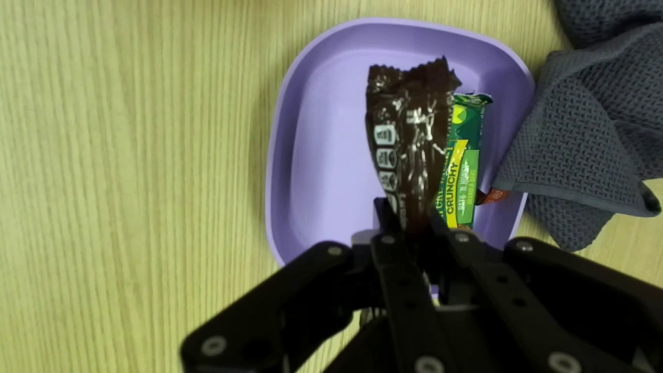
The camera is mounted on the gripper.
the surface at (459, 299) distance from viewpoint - 11.2 centimetres
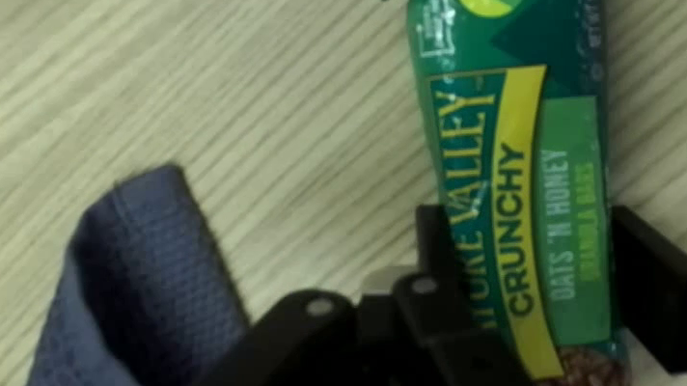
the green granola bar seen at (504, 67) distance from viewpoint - 13.7 centimetres
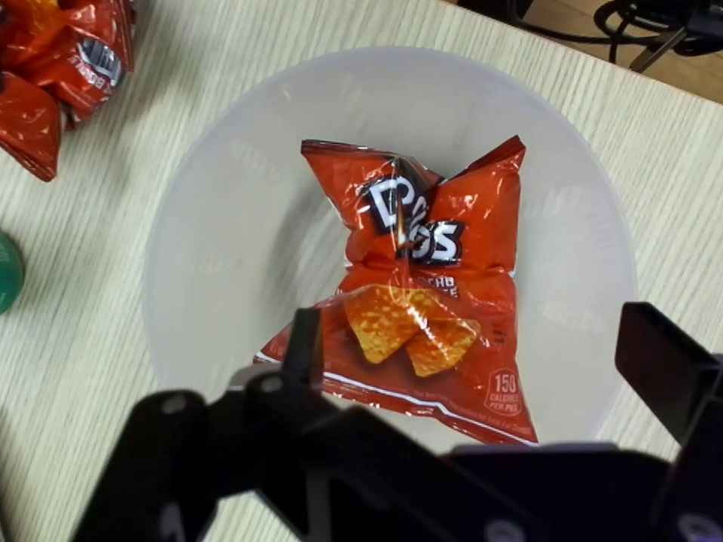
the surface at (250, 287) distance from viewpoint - 30.2 centimetres
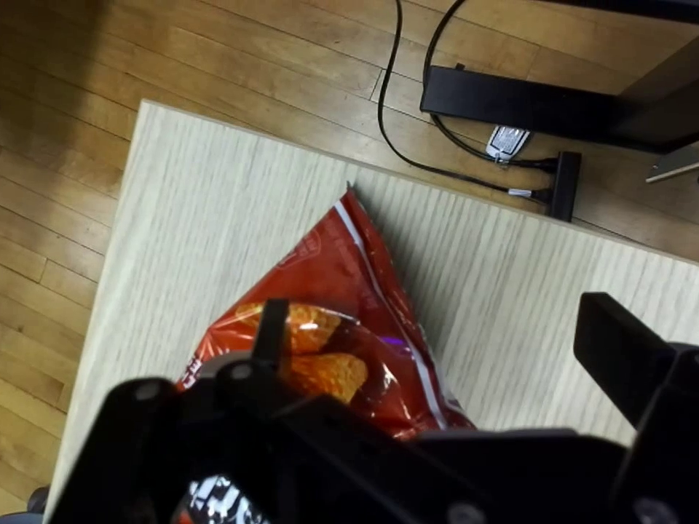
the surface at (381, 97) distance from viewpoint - 102.4 centimetres
